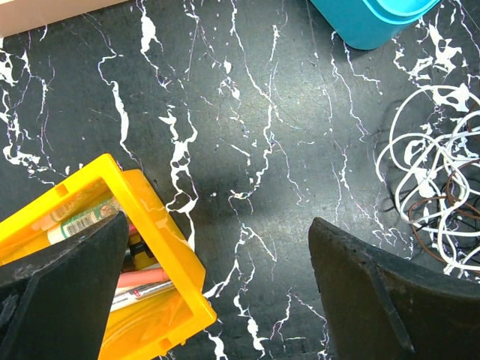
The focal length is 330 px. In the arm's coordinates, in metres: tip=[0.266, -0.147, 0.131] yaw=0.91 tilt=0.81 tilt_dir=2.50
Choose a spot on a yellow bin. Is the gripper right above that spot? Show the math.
Yellow bin: at (152, 325)
Where the gripper would land: (220, 196)
Offset right in the image: about -0.043 m
Offset up in the image: about -0.082 m
Image right, in the arm's axes = (cos(yaw), sin(yaw)) = (cos(0.91), sin(0.91)) = (0.614, 0.790)
Image up, in the arm's axes = (-sin(yaw), cos(yaw)) = (-0.790, 0.614)
Move = offset right * image right + offset up * image up = -0.043 * (0.614, 0.790) + (-0.082) * (-0.790, 0.614) = (0.038, -0.084) m
New position = tip + move = (0.266, -0.147) + (0.038, -0.084) = (0.304, -0.231) m
Length of the move = sqrt(0.038^2 + (-0.084)^2) = 0.092 m
Lined up (within 0.02 m)? 0.092 >= 0.02, so no
